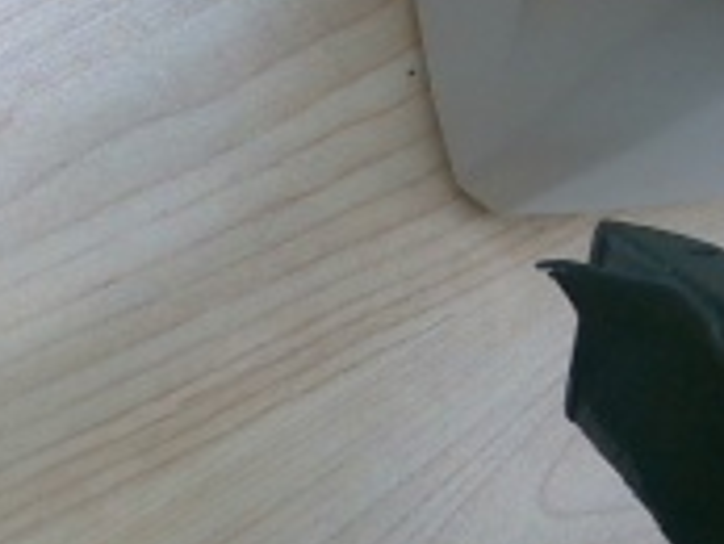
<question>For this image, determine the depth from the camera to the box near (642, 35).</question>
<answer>~12.4 centimetres</answer>
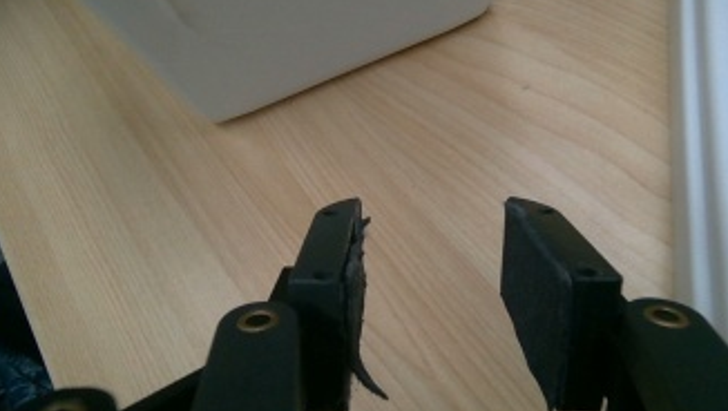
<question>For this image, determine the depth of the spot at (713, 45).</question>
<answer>~16.8 centimetres</answer>
